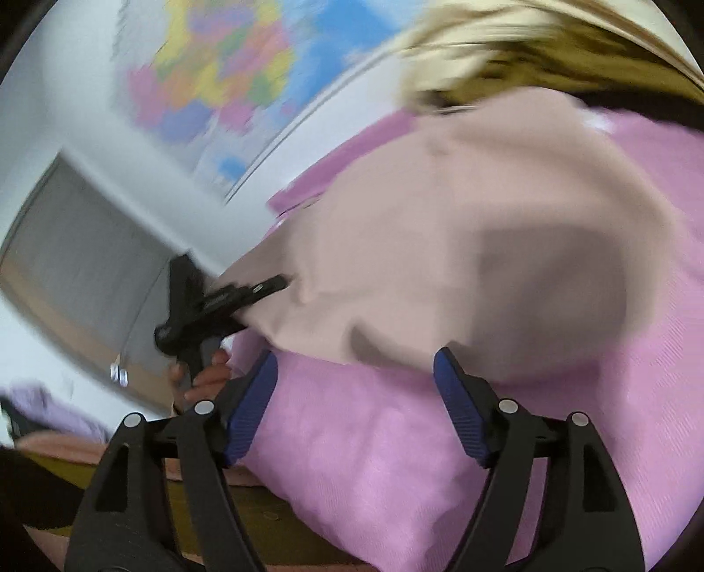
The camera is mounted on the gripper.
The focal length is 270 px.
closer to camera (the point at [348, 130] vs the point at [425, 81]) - The point at [425, 81].
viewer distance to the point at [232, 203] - 32.2 inches.
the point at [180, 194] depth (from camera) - 34.7 inches.
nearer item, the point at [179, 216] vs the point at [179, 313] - The point at [179, 313].
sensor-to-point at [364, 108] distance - 15.9 inches.
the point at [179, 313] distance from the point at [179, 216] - 43.0 inches.
